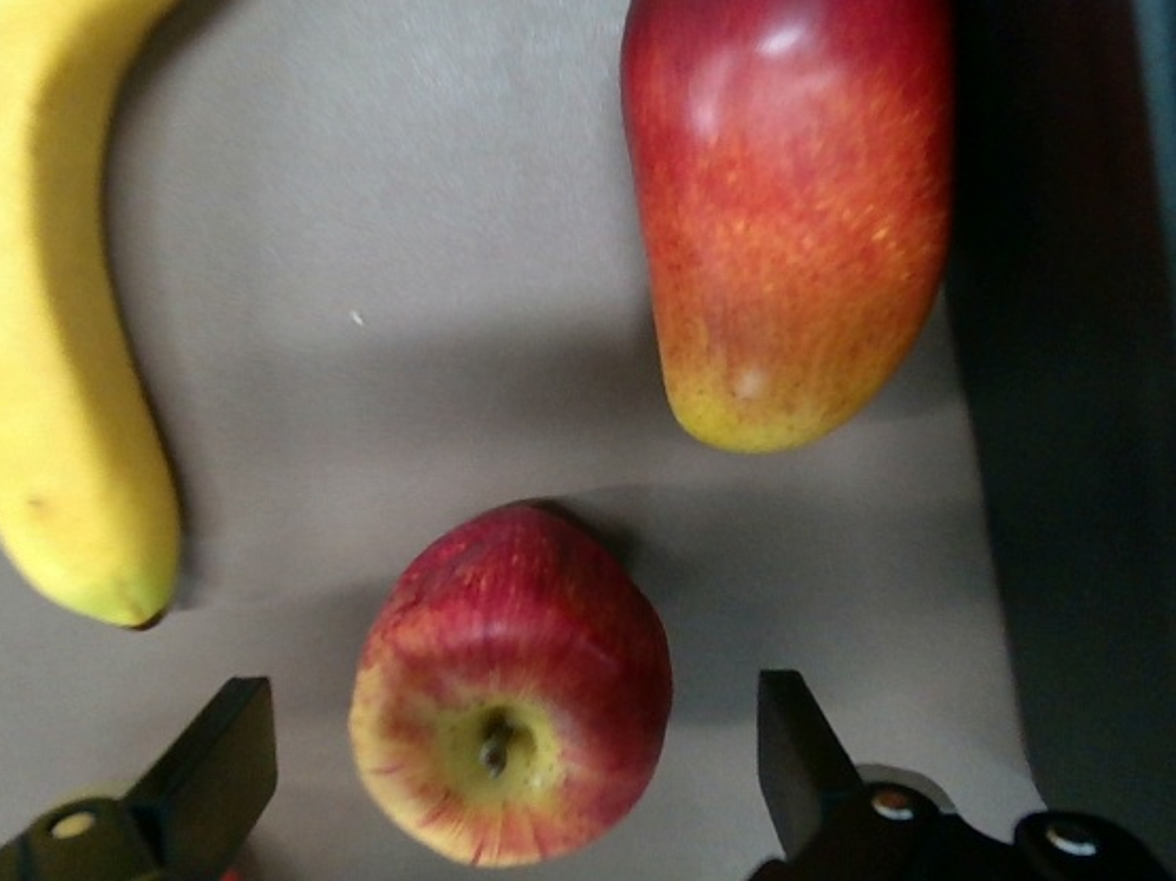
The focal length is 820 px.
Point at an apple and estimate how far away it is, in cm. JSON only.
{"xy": [511, 689], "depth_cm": 16.2}
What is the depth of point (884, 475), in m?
0.211
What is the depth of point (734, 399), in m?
0.169
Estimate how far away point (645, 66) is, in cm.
15.2
